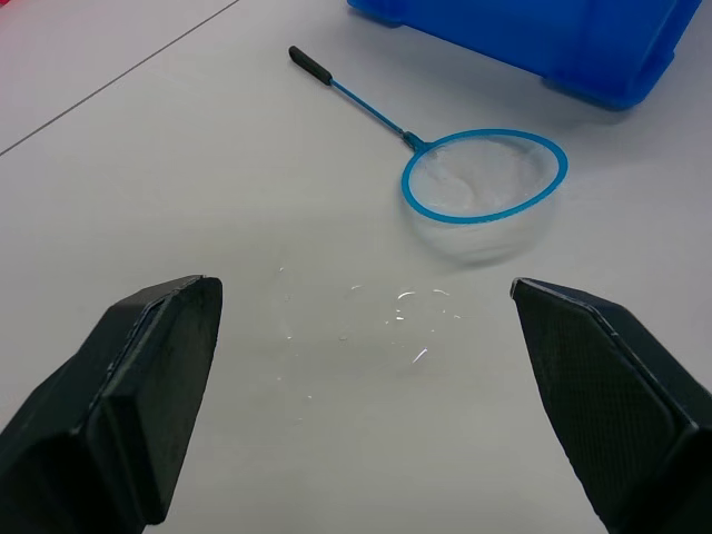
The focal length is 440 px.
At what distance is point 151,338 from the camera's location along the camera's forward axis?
2.57 inches

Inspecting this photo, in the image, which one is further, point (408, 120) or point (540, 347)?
point (408, 120)

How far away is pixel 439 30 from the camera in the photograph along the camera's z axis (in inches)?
11.90

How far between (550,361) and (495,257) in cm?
12.6

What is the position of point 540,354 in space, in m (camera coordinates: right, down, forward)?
(0.039, 0.018, 0.090)

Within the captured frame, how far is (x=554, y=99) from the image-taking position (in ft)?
0.823

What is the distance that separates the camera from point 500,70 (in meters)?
0.273

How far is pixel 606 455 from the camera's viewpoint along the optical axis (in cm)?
6.8

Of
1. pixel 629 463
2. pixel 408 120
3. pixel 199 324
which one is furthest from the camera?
pixel 408 120

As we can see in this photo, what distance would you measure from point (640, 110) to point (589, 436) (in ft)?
0.761

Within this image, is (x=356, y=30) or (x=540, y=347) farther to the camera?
(x=356, y=30)

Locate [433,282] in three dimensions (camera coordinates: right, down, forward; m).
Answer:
(0.039, 0.007, 0.206)

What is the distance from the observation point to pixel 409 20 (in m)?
0.315

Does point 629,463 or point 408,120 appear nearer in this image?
point 629,463

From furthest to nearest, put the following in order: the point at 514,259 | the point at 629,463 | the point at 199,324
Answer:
the point at 514,259 → the point at 199,324 → the point at 629,463

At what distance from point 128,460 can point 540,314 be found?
77 mm

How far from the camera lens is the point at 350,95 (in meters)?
0.289

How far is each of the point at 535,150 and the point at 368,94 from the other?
11.6cm

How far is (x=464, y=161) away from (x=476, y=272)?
7.1 centimetres

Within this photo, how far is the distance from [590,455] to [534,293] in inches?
1.27

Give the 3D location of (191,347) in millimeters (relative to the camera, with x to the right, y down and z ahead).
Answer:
(-29, 14, 79)

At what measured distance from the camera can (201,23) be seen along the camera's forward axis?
0.385 m

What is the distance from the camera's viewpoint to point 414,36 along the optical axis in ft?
1.032
